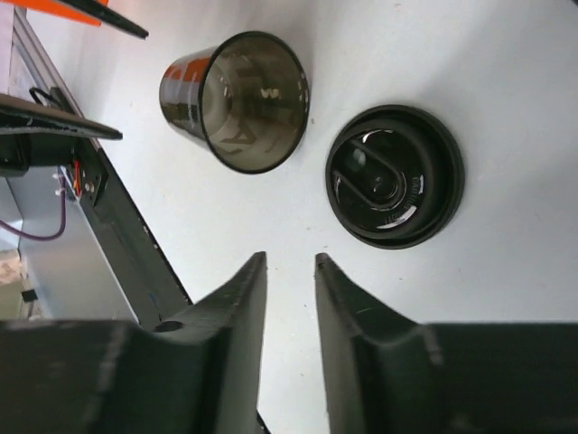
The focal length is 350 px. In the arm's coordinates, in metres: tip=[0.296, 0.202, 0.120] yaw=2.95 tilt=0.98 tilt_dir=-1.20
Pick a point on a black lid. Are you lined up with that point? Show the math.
Black lid: at (394, 171)
Going straight down, the gripper lands at: (380, 233)
Error right in the picture ≈ 0.010 m
Error up in the picture ≈ 0.038 m
Picture right, in the arm's axes = (cos(yaw), sin(yaw)) = (cos(2.95), sin(2.95)) = (-0.982, 0.190)
Picture up, in the arm's axes = (-sin(yaw), cos(yaw)) = (-0.190, -0.982)
Move = error right × picture right + error up × picture up = 0.010 × (-0.982, 0.190) + 0.038 × (-0.190, -0.982) = (-0.017, -0.035) m
Target = tip + move = (0.296, 0.202) + (-0.017, -0.035) = (0.279, 0.167) m
Length of the move = √((-0.017)² + (-0.035)²) = 0.039 m
Lined up (within 0.02 m)? 0.039 ≥ 0.02, so no
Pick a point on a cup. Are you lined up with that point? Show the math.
Cup: at (236, 95)
Going straight down, the gripper lands at: (380, 233)
Error right in the picture ≈ -0.119 m
Error up in the picture ≈ 0.098 m
Picture right, in the arm's axes = (cos(yaw), sin(yaw)) = (cos(2.95), sin(2.95)) = (-0.982, 0.190)
Picture up, in the arm's axes = (-sin(yaw), cos(yaw)) = (-0.190, -0.982)
Move = error right × picture right + error up × picture up = -0.119 × (-0.982, 0.190) + 0.098 × (-0.190, -0.982) = (0.098, -0.119) m
Target = tip + move = (0.296, 0.202) + (0.098, -0.119) = (0.394, 0.083) m
Length of the move = √(0.098² + (-0.119)²) = 0.154 m
Lined up (within 0.02 m)? 0.154 ≥ 0.02, so no
